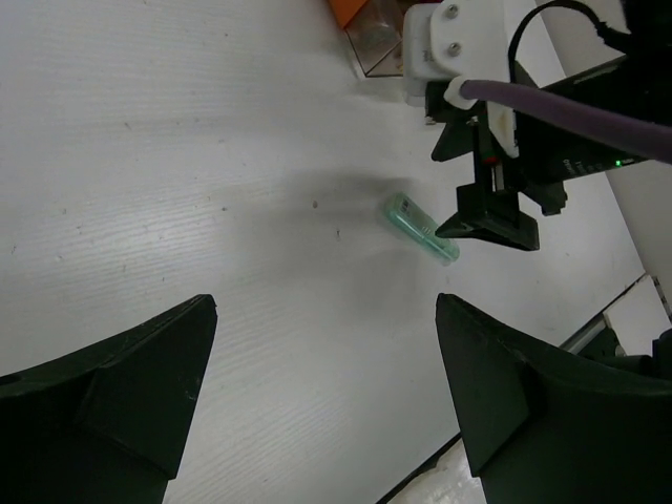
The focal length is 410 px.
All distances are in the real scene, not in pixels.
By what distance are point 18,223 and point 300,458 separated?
0.198 metres

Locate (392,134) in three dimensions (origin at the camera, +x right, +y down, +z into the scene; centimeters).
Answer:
(4.9, -11.2, 37.4)

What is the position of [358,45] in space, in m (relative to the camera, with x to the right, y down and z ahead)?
(0.018, -0.189, 0.363)

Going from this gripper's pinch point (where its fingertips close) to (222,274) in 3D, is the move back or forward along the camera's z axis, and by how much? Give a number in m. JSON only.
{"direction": "forward", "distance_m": 0.100}

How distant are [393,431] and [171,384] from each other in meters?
0.218

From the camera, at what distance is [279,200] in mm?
287

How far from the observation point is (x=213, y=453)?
221 millimetres

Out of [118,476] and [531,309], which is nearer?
[118,476]

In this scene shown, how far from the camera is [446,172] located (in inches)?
16.03

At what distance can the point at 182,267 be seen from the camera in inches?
9.34

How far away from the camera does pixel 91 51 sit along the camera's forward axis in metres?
0.239

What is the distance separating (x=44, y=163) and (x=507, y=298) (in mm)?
389

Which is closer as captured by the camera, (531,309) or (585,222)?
(531,309)

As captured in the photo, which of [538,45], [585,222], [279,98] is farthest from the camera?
[538,45]

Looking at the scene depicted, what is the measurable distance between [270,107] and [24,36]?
145 millimetres

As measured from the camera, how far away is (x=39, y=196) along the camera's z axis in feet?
0.675

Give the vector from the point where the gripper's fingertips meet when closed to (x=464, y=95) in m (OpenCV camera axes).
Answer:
(0.060, -0.086, 0.025)

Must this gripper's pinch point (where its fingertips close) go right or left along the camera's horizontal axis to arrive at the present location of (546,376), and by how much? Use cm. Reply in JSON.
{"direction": "right", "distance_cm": 4.3}

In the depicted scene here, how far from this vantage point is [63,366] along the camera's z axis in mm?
83

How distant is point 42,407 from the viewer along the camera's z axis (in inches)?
2.50

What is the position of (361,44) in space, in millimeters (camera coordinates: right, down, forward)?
(20, -189, 361)

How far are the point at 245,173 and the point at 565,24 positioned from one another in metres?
0.642

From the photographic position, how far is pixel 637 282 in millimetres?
603

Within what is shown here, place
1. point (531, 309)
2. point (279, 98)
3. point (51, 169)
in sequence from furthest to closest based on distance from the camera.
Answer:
1. point (531, 309)
2. point (279, 98)
3. point (51, 169)

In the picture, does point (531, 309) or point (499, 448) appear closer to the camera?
point (499, 448)

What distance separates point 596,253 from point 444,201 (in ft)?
0.983

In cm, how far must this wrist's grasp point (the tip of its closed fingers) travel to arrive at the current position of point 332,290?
14.3
